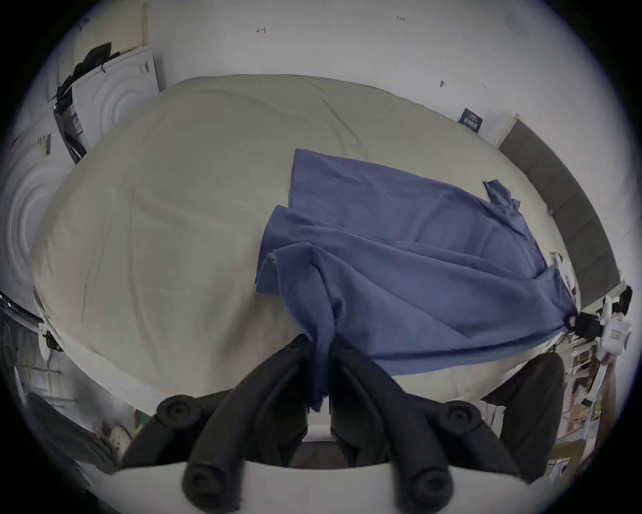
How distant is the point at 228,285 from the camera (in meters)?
0.151

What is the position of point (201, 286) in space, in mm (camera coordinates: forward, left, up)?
(146, 106, -25)

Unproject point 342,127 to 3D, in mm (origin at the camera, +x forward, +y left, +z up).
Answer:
(309, -42, 252)

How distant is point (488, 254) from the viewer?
21.1cm

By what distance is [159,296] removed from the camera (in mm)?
132

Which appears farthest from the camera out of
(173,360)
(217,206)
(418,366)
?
(217,206)

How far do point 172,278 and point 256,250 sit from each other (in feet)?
0.290

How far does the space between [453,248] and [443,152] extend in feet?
1.095

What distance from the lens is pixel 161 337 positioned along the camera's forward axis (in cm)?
11.8

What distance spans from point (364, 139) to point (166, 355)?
414 millimetres

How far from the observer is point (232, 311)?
14.3cm

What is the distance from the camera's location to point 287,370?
0.070 meters

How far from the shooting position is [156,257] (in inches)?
5.76

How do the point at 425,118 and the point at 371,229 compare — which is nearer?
the point at 371,229

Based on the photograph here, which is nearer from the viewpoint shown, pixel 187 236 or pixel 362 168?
pixel 187 236

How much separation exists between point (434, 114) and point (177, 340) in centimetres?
117.7

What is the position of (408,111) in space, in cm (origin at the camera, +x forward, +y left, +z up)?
(52.0, -32.3, 54.7)

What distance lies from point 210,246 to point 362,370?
16.7 cm

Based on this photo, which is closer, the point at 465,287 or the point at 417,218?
the point at 465,287

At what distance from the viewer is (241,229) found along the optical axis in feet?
0.579

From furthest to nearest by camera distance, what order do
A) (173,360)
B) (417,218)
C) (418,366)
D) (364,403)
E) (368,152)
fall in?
(368,152) > (417,218) > (418,366) > (173,360) > (364,403)

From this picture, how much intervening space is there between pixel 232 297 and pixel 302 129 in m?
0.295

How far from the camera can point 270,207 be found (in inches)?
7.60
